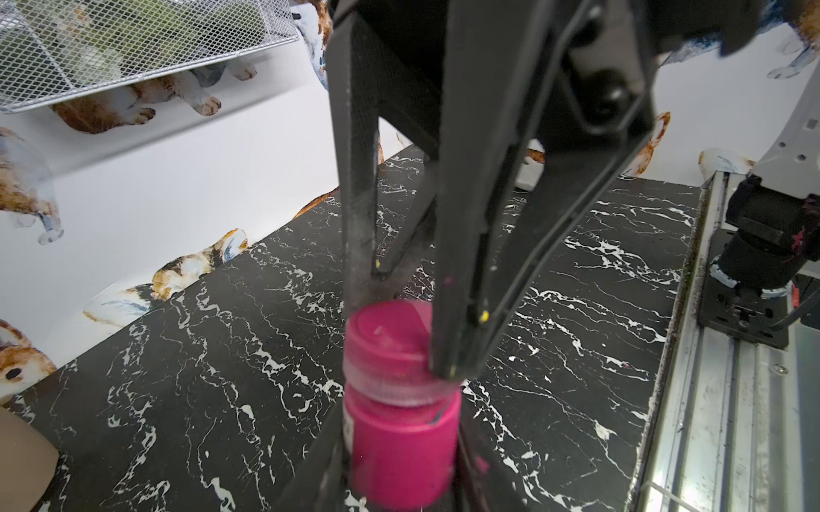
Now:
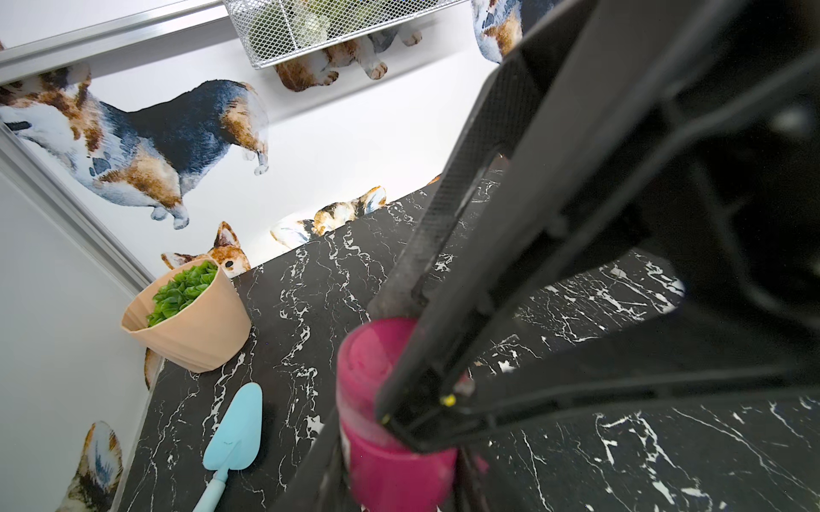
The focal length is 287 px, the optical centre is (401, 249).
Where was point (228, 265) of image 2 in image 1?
[12, 375]
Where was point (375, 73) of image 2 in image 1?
[206, 108]
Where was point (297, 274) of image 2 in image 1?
[132, 359]
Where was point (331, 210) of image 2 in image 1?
[176, 267]
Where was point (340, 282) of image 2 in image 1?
[195, 355]
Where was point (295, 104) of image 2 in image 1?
[95, 148]
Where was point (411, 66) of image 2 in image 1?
[250, 100]
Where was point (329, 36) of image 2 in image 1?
[124, 73]
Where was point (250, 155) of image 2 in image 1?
[27, 220]
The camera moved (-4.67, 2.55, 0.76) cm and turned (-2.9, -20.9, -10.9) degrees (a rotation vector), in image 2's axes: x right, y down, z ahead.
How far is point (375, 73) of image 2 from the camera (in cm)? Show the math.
Match in image 1: (206, 108)
Lens distortion: small, but non-square pixels can throw off triangulation
Estimated depth ≈ 62.0 cm
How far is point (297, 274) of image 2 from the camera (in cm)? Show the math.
Match in image 1: (132, 359)
Lens distortion: small
With the camera's turn undone = (132, 359) rotated by (2.9, 20.9, 10.9) degrees = (275, 289)
Parallax in x = 275 − 297 = -22 px
Pixels from centre = 275 − 401 = -126 px
Depth = (focal length × move right − pixels from centre × move ahead) ÷ parallax = (287 × (-4.67) − (-126) × 0.76) ÷ (-22) = (-1340.29 − (-95.76)) ÷ (-22) = -1244.53 ÷ (-22) = 56.6 cm
